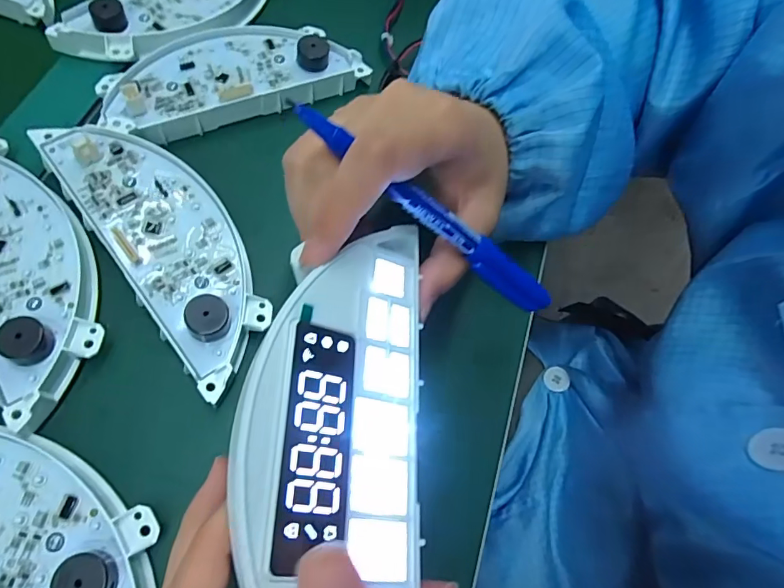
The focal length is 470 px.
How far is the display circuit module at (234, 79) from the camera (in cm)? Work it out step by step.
Opposite edges: (98, 124), (358, 51)
True span across the line of sight ~ 17.9 cm
Apparent span = sqrt((358 - 98)**2 + (124 - 51)**2) = 270 px
Distance from the camera = focal length * true span / apparent span = 470 * 17.9 / 270 = 31.2 cm
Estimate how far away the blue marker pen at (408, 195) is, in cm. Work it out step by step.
Opposite edges: (296, 104), (544, 310)
True span across the line of sight ~ 12.8 cm
Apparent span = sqrt((544 - 296)**2 + (310 - 104)**2) = 322 px
Distance from the camera = focal length * true span / apparent span = 470 * 12.8 / 322 = 18.7 cm
